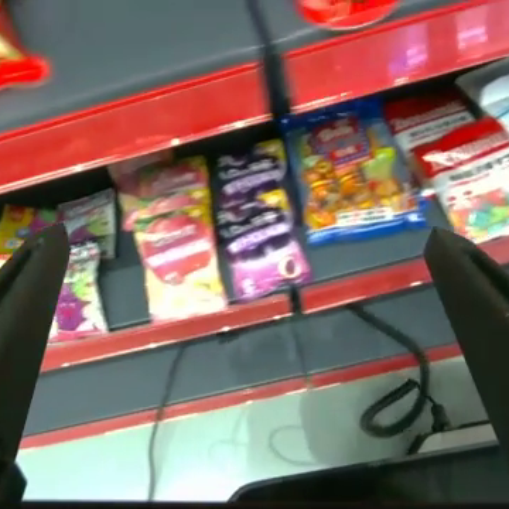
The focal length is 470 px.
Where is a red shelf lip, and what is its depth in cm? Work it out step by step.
Location: (214, 103)
Endpoints: (3, 133), (18, 187)
Span in the image = √((18 − 3)² + (187 − 133)²) = 56 px
True span ≈ 3.9 cm
Distance = focal length × true span / span in the image = 470 × 3.9 / 56 = 32.7 cm
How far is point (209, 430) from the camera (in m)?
1.037
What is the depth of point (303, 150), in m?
0.707
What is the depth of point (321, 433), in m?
1.002
